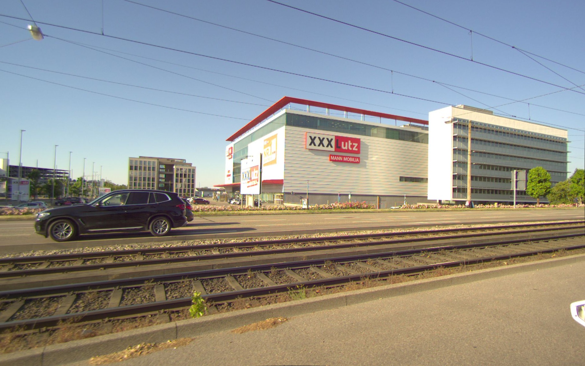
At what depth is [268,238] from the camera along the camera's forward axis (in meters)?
9.98

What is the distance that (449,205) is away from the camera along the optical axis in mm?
38563

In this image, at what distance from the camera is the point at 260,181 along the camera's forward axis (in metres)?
32.2

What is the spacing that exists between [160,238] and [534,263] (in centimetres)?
972

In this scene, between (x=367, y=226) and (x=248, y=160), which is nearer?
(x=367, y=226)

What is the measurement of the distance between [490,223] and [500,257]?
10.7 m

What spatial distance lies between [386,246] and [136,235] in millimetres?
7754

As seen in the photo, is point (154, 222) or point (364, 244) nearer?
point (364, 244)

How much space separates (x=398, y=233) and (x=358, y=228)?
1.64 metres

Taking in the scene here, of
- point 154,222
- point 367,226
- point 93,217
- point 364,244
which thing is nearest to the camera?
point 364,244

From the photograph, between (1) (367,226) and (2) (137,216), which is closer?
(2) (137,216)

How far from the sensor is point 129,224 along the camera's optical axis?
10405mm

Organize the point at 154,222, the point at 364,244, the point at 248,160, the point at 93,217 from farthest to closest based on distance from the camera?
the point at 248,160 → the point at 154,222 → the point at 93,217 → the point at 364,244

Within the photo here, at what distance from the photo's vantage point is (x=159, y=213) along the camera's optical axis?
426 inches

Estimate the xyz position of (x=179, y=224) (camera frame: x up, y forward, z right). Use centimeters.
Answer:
(-142, 1119, -431)

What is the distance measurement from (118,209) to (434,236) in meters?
11.4

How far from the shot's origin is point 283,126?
7975cm

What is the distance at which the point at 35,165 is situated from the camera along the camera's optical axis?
74.6 meters

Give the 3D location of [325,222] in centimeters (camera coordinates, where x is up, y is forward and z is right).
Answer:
(-181, 1507, 156)

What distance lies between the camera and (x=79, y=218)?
976 cm

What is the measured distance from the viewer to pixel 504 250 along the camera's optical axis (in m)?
9.08

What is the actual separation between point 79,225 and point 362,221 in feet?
40.7

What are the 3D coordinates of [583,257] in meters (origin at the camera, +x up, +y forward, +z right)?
(-1.53, 6.62, 6.38)
